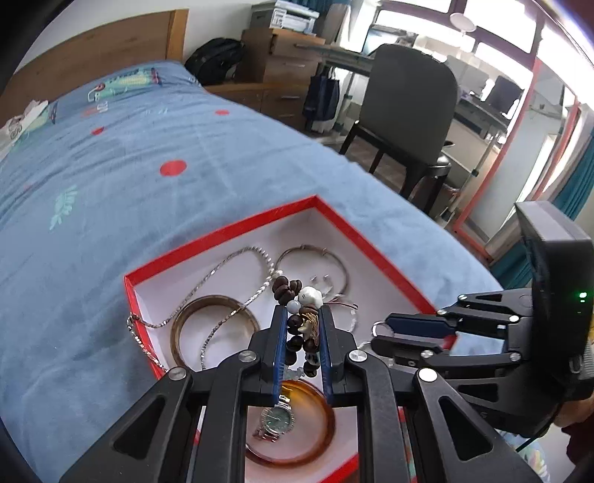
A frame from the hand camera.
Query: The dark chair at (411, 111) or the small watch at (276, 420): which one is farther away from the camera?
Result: dark chair
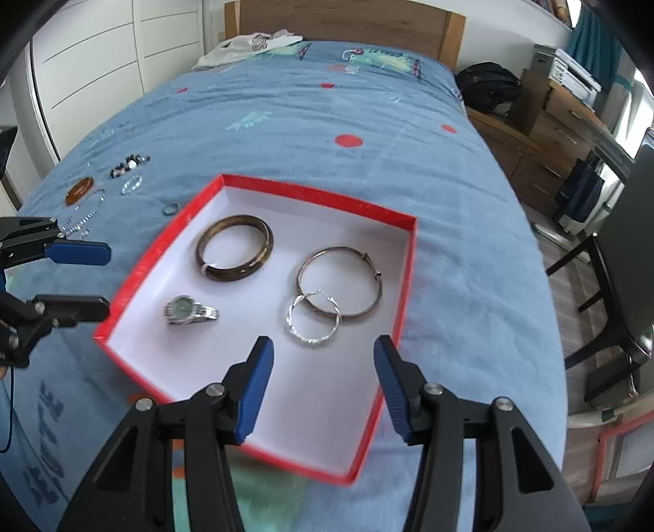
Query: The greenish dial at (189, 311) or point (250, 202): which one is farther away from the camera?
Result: point (250, 202)
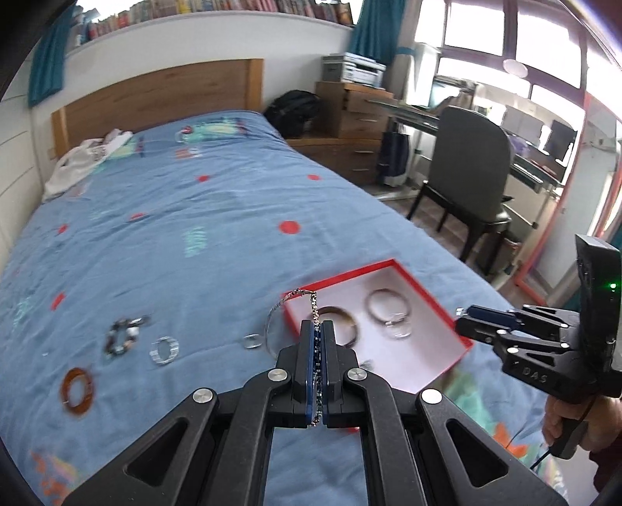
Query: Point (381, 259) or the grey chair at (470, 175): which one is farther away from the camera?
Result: grey chair at (470, 175)
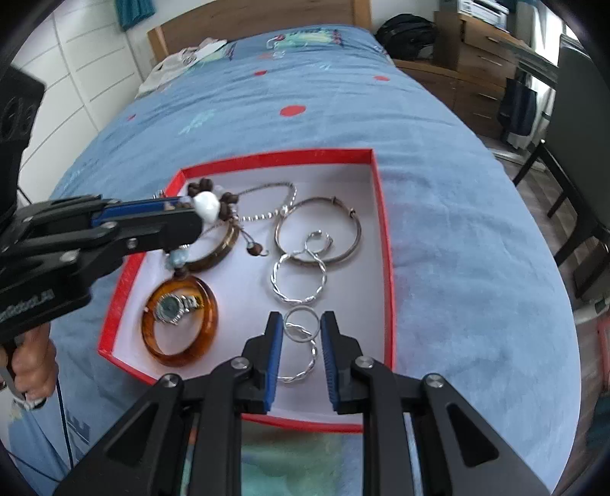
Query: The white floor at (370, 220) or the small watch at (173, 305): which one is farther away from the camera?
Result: white floor
